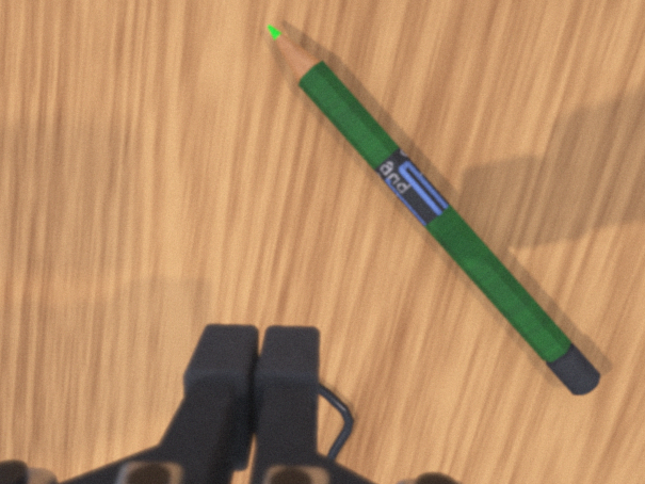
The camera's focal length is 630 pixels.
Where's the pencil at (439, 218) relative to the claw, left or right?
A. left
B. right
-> B
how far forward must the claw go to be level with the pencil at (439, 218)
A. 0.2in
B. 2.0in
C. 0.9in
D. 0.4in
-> B
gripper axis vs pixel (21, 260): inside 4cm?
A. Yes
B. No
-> B
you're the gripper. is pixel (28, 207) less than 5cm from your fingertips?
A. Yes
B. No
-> B
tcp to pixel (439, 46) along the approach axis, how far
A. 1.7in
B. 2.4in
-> B
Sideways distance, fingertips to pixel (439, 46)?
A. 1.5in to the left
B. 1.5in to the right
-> B
